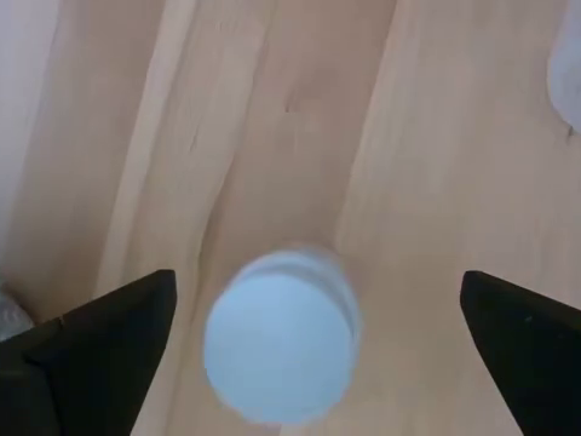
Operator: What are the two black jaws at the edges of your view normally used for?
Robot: They are used for gripping and holding objects.
Operator: Hey, which is nearer the camera, the surface at column 489, row 55 or the point @ column 281, row 349?
Robot: The point @ column 281, row 349.
Operator: Please tell me the depth of the surface at column 245, row 290 as seen from the camera.
Robot: 85 millimeters.
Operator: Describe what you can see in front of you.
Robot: I'm looking down at a light wooden surface with a pale blue, round-topped object between my two black gripper jaws. Part of a whitish object shows at the upper right edge, and part of a greyish, shiny object shows at the left edge. The picture is somewhat blurry.
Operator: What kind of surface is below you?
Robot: A light wooden surface.
